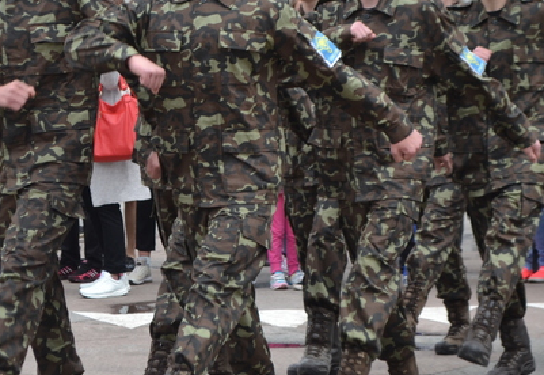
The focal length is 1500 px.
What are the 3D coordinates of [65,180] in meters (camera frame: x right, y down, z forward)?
(-0.80, -0.03, 5.79)

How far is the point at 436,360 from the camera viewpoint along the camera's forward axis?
26.7 ft

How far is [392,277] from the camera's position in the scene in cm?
631

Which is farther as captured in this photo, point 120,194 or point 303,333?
point 120,194

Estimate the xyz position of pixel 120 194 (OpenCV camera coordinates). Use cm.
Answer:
(-109, 5, 1081)

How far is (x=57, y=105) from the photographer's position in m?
5.85

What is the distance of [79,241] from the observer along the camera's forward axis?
12.4 metres

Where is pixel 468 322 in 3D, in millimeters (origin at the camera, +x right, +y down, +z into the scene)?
(1108, 760, 8550)

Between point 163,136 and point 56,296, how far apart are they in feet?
2.51

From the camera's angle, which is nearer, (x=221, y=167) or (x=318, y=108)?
(x=221, y=167)

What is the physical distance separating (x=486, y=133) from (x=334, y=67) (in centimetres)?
191

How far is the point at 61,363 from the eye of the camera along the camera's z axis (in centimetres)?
595

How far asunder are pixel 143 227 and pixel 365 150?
18.0 ft

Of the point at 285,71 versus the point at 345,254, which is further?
the point at 345,254

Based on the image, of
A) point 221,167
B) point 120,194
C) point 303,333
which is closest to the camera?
point 221,167

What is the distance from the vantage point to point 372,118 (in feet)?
19.5

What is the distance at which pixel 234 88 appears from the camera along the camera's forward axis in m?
5.63

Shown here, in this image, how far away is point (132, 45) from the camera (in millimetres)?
5736

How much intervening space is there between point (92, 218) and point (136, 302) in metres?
0.90

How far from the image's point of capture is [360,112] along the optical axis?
593cm

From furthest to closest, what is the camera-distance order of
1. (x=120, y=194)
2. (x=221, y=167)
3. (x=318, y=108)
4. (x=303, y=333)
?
(x=120, y=194), (x=303, y=333), (x=318, y=108), (x=221, y=167)

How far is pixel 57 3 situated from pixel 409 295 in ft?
8.64

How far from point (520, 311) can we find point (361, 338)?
1723 millimetres
